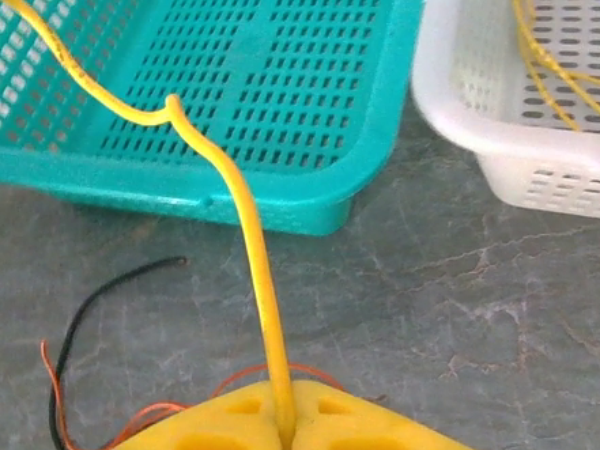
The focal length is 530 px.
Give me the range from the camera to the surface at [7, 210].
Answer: Approx. 355 mm.
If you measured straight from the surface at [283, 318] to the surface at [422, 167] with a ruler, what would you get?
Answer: Approx. 115 mm.
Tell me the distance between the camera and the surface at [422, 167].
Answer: Approx. 302 mm.
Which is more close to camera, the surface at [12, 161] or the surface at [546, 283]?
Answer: The surface at [12, 161].
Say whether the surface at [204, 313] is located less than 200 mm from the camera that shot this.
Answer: Nope.
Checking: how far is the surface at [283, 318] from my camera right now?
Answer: Approx. 278 mm.
